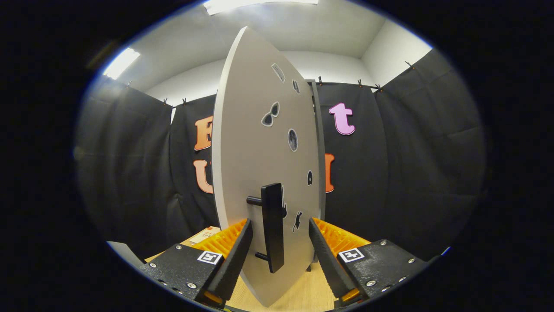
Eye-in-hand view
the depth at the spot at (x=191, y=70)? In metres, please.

Its depth is about 1.190 metres.

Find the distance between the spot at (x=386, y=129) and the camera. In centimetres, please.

Roughly 82.7 centimetres from the viewpoint.

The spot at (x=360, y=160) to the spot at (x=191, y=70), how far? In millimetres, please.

Around 2201 millimetres, point to point.

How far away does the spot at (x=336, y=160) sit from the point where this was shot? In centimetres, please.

About 86.5 centimetres.

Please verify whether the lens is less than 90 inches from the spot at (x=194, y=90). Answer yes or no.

Yes.

